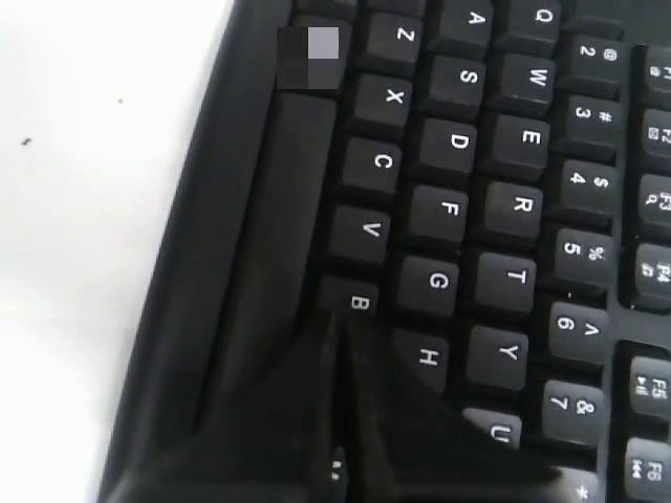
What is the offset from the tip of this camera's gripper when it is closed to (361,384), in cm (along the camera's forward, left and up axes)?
(-3.7, -0.3, 0.9)

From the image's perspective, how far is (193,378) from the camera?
0.123 metres

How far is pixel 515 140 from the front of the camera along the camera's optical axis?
137mm

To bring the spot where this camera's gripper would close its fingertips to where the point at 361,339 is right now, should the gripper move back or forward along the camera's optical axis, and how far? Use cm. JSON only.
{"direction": "back", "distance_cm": 2.1}

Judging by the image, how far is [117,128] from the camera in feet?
0.492

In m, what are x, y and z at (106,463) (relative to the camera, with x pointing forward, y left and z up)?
(0.126, 0.055, -0.057)

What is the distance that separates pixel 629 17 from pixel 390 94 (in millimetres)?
74

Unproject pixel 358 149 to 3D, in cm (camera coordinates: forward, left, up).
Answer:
(13.4, -0.6, 2.1)

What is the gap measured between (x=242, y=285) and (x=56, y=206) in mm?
60

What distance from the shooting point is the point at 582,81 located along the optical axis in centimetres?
14.2

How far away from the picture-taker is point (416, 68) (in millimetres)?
143

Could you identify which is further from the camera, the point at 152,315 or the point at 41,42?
the point at 41,42

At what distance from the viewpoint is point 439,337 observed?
4.92 inches

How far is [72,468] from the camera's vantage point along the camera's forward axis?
13.0 cm

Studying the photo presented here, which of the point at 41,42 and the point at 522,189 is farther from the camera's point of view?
the point at 41,42

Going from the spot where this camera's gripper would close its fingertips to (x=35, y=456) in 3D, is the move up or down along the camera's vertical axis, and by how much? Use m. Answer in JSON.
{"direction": "down", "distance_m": 0.023}

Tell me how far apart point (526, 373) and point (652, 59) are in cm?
9.4

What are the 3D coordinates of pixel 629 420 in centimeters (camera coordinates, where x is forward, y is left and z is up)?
(12.4, -7.0, -4.5)

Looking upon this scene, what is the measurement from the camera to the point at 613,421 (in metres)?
0.124

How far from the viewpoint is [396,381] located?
3.26 inches

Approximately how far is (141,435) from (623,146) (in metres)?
0.143

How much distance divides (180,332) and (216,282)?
15mm

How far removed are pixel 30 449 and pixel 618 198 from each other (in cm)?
16.4

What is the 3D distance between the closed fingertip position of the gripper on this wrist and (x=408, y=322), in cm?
2.1
